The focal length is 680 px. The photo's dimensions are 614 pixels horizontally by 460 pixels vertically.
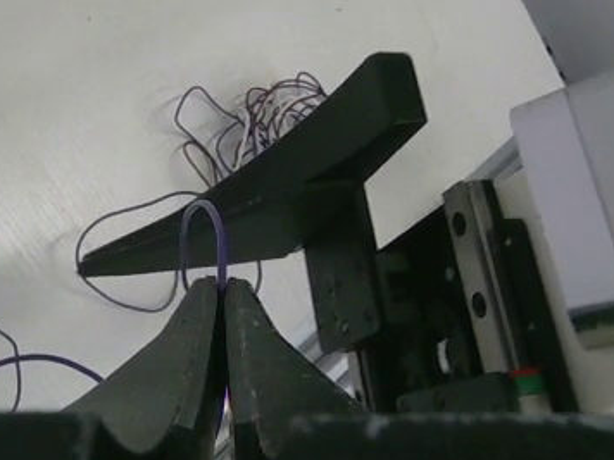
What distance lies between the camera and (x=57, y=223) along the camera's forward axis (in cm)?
40.3

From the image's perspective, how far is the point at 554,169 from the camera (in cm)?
11.4

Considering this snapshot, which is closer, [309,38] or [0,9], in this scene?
[0,9]

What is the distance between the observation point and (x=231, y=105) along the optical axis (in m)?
0.48

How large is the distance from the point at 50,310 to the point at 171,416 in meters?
0.35

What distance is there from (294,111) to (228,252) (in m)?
0.31

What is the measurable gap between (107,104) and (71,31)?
0.05 m

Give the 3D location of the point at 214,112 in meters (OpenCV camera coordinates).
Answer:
(-0.069, -0.083, 0.474)

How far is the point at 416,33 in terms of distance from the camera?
603mm

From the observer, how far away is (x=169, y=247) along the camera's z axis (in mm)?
201

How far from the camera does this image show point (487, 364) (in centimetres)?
16.1

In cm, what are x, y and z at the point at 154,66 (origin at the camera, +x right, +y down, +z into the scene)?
(-10.7, -11.2, 45.2)

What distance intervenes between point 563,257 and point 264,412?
0.06 metres

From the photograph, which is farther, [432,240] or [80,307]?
[80,307]

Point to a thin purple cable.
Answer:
[223, 254]

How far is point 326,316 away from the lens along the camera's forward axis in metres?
0.22

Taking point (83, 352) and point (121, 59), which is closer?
point (83, 352)

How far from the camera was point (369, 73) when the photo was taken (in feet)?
0.53
